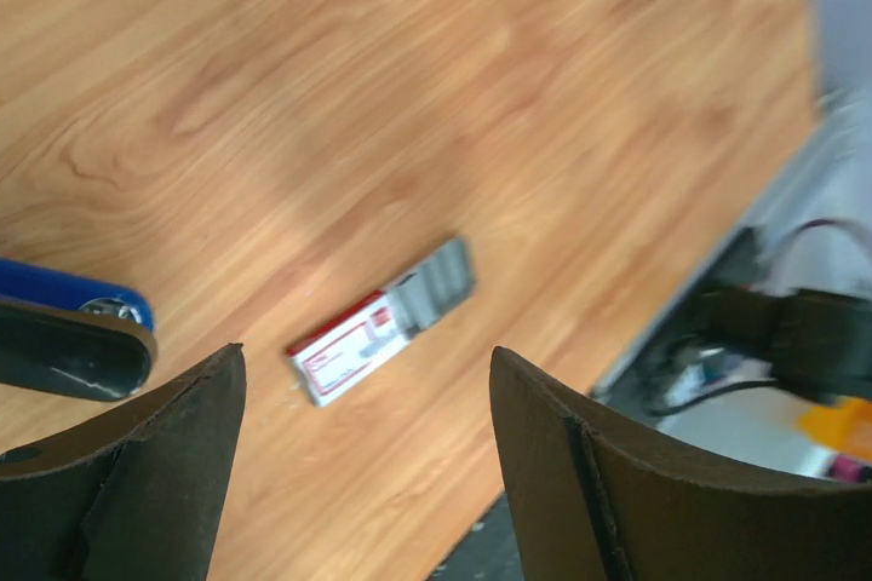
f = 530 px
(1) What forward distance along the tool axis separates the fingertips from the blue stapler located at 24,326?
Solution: ~0.8 in
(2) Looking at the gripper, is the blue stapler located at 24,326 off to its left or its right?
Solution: left
